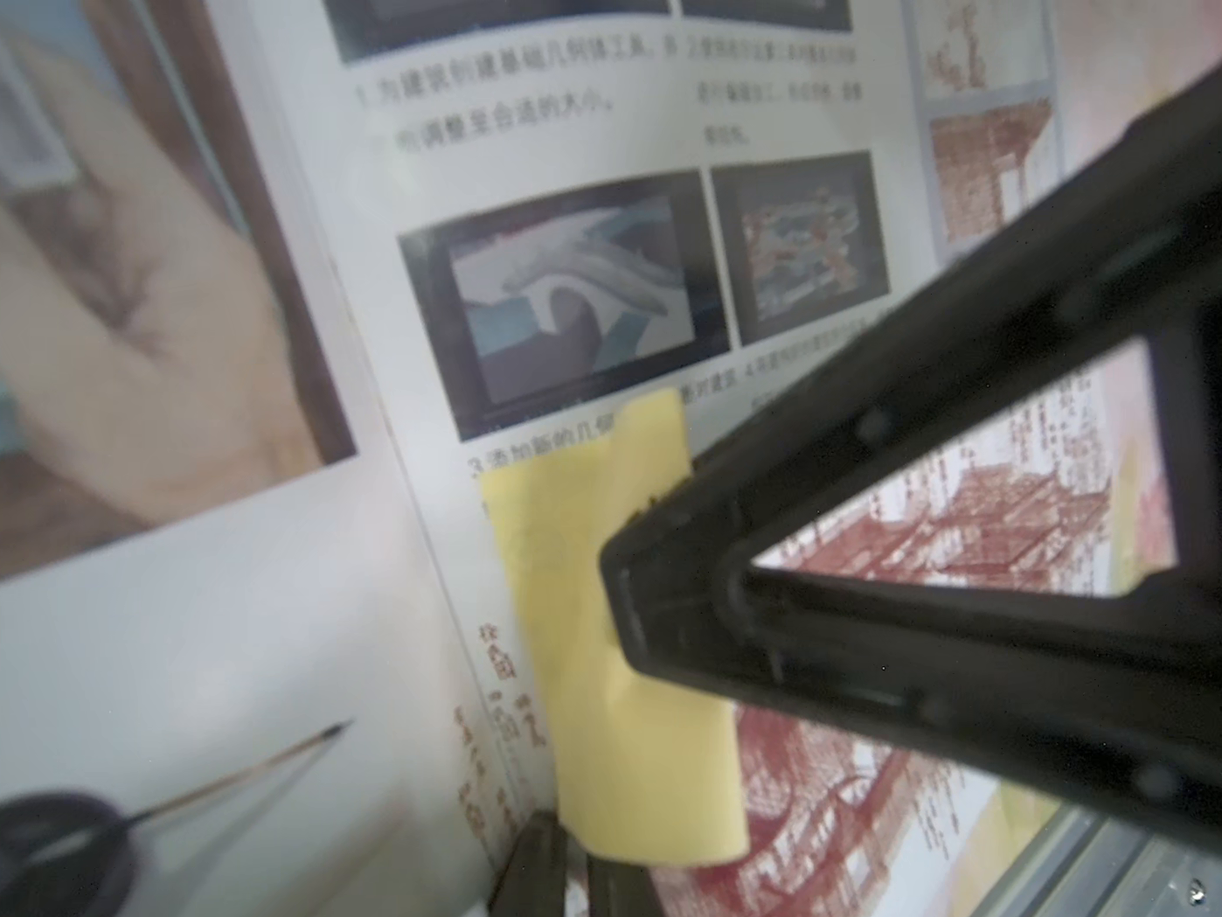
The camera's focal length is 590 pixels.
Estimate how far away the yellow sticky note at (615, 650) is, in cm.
8.7
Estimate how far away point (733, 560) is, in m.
0.070
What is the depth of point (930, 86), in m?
0.120
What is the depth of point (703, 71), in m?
0.092
